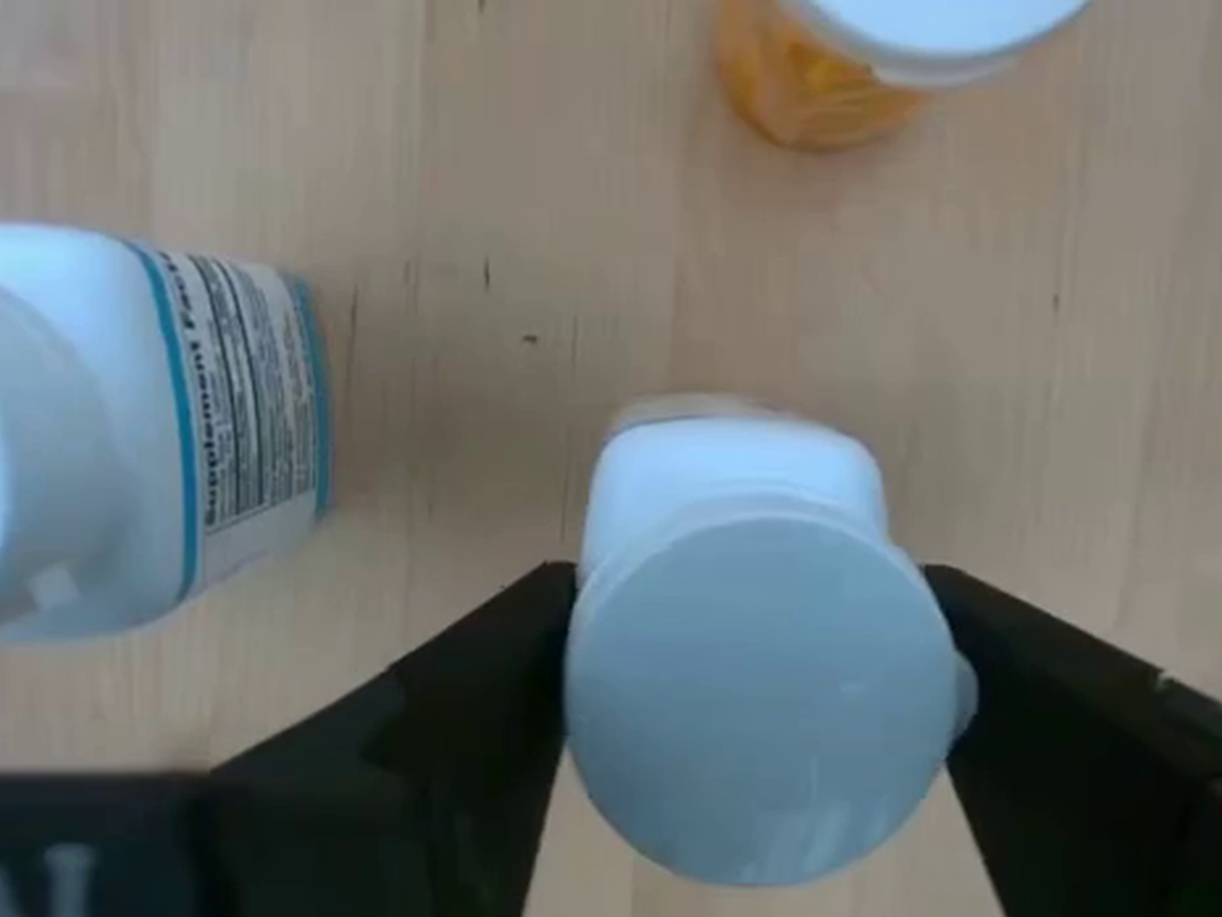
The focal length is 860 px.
Find the distance between the white bottle at (80, 382) and the camera.
~8.7cm
Does the round cap at (773, 684) fit in 1.9cm of space side to side?
no
What's the depth of the round cap at (773, 684) in this frame?
~8.3cm
